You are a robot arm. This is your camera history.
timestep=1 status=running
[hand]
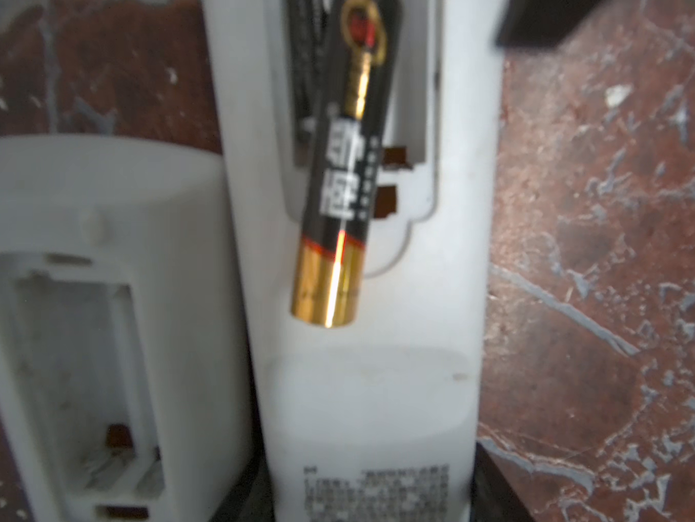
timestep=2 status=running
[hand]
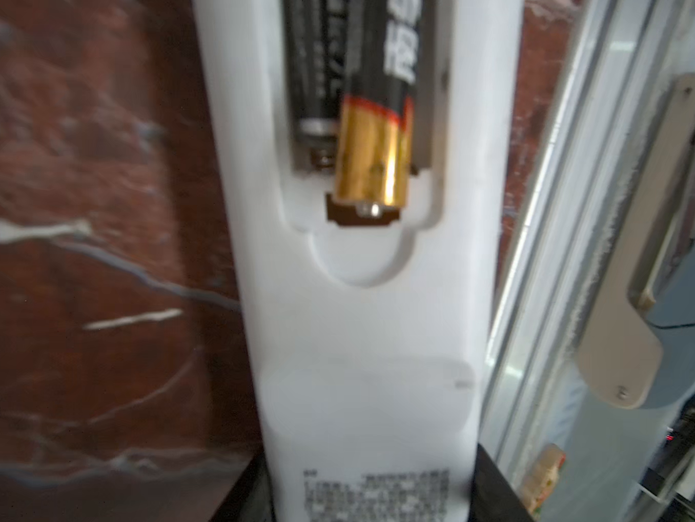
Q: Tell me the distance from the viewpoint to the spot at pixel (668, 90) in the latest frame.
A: 14.8 centimetres
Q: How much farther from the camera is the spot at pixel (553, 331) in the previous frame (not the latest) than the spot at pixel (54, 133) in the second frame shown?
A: 2.3 centimetres
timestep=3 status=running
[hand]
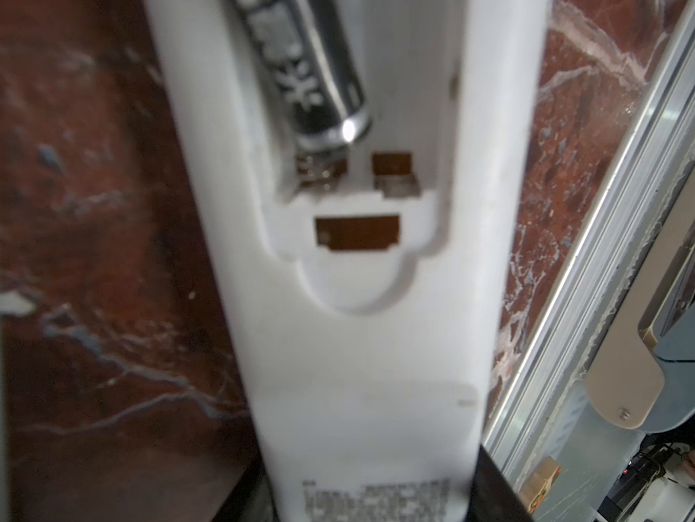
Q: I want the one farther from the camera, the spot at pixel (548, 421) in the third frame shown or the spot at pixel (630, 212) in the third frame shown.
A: The spot at pixel (548, 421) in the third frame shown
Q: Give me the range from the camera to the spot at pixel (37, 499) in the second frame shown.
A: 7.6 centimetres
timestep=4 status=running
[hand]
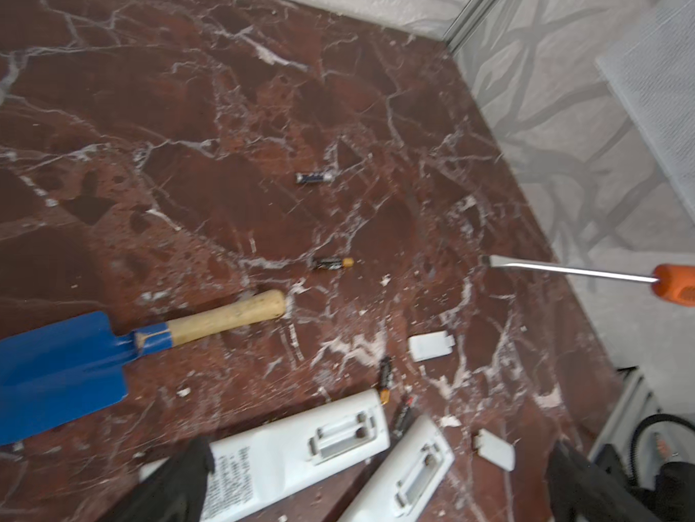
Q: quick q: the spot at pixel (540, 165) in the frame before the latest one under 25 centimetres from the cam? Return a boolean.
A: True
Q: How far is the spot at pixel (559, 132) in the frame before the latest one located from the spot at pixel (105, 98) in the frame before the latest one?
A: 12.3 centimetres
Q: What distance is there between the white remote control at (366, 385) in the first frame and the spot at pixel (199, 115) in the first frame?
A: 6.2 centimetres
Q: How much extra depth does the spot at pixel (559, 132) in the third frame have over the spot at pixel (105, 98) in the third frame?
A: 5.8 centimetres
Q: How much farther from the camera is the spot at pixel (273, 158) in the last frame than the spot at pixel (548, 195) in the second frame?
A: 24.5 centimetres
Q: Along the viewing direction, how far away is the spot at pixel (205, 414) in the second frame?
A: 8.8 centimetres
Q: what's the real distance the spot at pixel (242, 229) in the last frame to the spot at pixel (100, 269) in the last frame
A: 11.0 centimetres
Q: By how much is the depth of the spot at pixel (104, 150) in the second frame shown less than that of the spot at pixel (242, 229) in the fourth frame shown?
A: 26.9 centimetres
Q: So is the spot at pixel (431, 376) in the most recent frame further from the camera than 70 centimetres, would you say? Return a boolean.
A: False
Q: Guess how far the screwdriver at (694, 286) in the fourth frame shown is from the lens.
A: 17.1 centimetres
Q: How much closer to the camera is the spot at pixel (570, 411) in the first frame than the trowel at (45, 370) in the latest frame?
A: 13.8 centimetres
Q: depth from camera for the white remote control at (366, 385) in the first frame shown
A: 6.7 centimetres
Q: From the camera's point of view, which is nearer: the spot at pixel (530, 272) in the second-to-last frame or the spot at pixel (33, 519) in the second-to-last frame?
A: The spot at pixel (33, 519) in the second-to-last frame
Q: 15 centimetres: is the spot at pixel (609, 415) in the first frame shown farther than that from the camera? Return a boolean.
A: False
